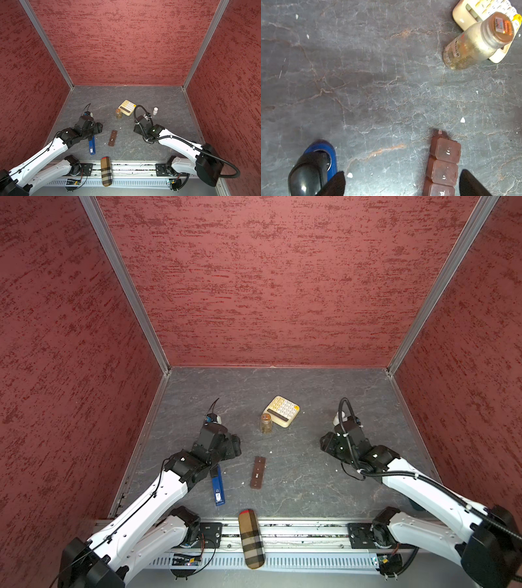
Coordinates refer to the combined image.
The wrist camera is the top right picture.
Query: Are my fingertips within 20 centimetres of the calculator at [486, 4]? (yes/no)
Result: no
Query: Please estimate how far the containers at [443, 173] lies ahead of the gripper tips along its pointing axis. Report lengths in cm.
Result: 8 centimetres more.
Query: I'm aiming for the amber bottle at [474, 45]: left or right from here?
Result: Looks like right.
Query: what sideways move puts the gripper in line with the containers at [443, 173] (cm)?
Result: It comes to 6 centimetres right.
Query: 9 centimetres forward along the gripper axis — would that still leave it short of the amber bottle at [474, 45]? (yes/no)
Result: yes
